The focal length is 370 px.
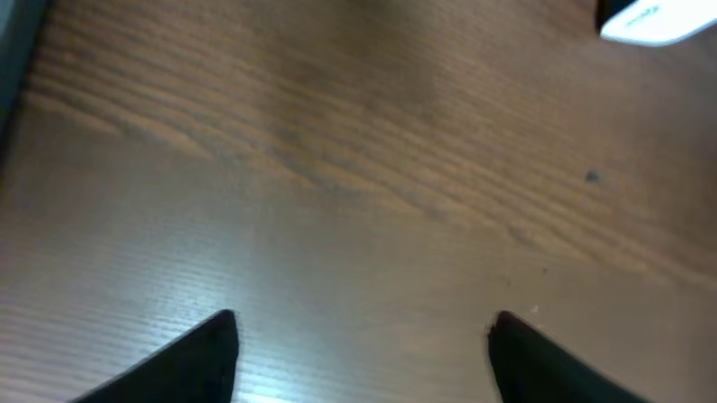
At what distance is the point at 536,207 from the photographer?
319 millimetres

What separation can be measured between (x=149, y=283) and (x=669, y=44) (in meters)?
0.497

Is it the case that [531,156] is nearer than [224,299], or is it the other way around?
[224,299]

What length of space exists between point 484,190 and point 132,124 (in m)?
0.267

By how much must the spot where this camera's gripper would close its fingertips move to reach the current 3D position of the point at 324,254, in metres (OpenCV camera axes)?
(-0.027, 0.006, 0.180)

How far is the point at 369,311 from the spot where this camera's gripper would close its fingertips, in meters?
0.198

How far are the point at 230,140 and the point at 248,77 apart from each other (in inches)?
1.81

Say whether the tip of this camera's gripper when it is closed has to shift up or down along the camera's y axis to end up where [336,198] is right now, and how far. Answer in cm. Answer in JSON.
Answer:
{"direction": "up", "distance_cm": 3.6}

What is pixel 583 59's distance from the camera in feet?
1.062

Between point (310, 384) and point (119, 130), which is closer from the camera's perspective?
point (119, 130)

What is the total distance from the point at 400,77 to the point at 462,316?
0.202 m

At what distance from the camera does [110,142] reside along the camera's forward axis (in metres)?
0.237

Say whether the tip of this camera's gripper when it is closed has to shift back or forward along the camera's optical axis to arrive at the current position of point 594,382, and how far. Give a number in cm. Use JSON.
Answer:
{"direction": "back", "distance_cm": 3.6}

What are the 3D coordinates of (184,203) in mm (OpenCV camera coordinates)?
(-122, 1, 250)

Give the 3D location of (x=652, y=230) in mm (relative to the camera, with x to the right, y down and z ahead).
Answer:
(285, 27, 352)

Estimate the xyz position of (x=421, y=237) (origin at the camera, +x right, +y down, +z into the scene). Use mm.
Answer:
(49, 29, 294)

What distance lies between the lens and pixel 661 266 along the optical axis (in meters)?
0.357

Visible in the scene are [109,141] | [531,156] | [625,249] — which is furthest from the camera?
[625,249]

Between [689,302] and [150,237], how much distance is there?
500 mm

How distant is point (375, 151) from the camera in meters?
0.281

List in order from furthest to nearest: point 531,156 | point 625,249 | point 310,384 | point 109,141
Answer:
point 625,249 → point 531,156 → point 310,384 → point 109,141

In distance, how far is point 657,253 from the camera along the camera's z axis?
0.355 m

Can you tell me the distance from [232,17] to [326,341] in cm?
24.6

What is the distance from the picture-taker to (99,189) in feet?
0.776

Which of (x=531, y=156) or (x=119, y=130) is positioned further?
(x=531, y=156)

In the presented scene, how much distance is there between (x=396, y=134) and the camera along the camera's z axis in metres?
0.284

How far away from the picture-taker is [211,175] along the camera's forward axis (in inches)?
9.96
